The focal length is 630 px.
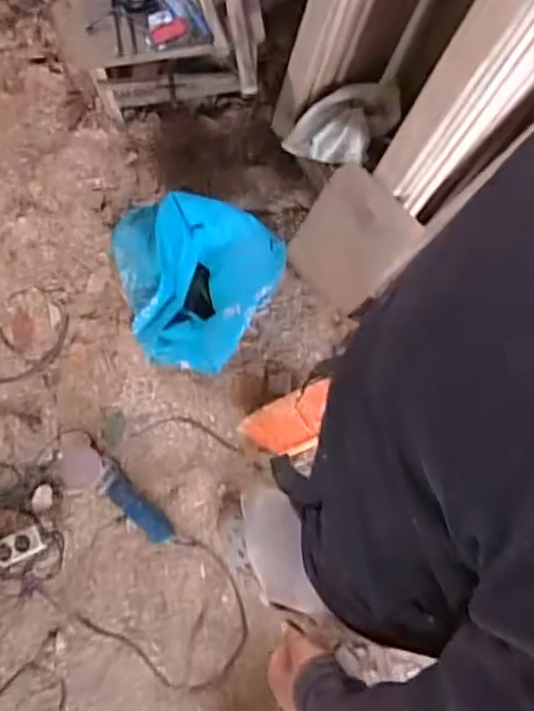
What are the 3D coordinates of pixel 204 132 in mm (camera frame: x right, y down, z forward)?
(-172, -614, 1683)

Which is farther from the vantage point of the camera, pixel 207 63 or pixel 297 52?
pixel 207 63

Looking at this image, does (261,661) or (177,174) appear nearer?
(261,661)

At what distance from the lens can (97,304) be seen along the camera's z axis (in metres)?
1.622

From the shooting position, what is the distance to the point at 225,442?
1565mm

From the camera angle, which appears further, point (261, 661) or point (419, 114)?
point (261, 661)

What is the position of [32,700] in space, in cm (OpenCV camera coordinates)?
(-53.9, 78.0, 149.9)

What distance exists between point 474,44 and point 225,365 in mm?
882

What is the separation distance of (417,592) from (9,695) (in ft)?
4.641

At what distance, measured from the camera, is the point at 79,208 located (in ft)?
5.437

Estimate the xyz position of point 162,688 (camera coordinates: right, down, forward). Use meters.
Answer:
(-0.242, 0.751, 1.511)

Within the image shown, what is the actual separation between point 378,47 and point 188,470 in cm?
106.7

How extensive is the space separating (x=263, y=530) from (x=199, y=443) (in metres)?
0.853

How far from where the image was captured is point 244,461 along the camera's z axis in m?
1.547

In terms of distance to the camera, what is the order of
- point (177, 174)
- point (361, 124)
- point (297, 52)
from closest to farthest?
point (297, 52)
point (361, 124)
point (177, 174)

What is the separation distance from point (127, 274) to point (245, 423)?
478 mm

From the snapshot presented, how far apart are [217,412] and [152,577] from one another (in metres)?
0.410

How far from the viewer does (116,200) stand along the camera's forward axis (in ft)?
5.470

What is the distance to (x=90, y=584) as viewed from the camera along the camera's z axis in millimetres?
1532

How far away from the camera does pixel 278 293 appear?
63.13 inches

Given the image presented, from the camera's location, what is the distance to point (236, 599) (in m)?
1.528

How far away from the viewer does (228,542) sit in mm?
1491

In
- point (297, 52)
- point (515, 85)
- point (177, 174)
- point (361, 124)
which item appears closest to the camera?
point (515, 85)
